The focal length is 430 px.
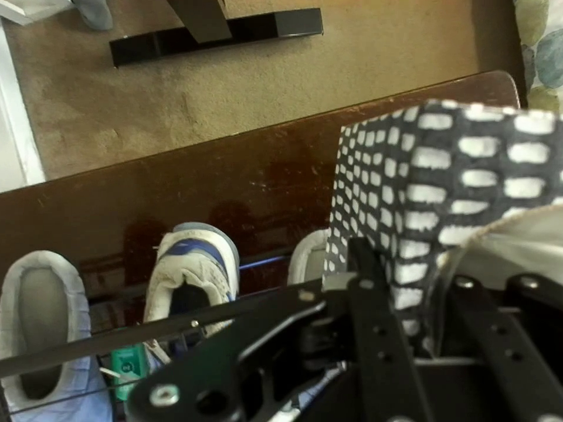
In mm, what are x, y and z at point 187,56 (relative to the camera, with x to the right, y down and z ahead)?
(-295, -490, 1379)

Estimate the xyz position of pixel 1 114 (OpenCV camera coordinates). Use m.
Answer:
(-0.824, -0.285, 1.307)

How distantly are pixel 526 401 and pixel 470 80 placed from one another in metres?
0.639

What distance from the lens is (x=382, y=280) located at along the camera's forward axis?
0.130m

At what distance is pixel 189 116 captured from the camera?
1.407m

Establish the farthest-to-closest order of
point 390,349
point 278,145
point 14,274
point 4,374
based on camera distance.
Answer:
point 278,145 > point 14,274 > point 4,374 > point 390,349

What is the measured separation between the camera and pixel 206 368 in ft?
0.304

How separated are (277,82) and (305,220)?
0.850 meters

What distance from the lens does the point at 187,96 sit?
1.398 meters

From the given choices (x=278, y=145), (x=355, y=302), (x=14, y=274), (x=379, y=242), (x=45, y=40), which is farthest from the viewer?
(x=45, y=40)

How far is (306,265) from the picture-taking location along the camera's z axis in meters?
0.467

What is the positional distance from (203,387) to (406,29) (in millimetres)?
1457

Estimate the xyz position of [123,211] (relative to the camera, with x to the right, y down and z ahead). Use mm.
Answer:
(-232, 1, 643)

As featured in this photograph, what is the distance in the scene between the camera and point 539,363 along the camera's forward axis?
0.081 m

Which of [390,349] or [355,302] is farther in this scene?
[355,302]

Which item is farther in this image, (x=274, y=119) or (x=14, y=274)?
(x=274, y=119)

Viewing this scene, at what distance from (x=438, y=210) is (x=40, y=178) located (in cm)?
155.5

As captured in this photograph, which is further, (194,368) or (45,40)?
(45,40)

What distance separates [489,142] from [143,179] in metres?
0.587

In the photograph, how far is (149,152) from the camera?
4.681 feet

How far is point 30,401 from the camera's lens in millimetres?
438

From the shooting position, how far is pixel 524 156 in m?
0.109

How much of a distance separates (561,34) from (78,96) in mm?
1390
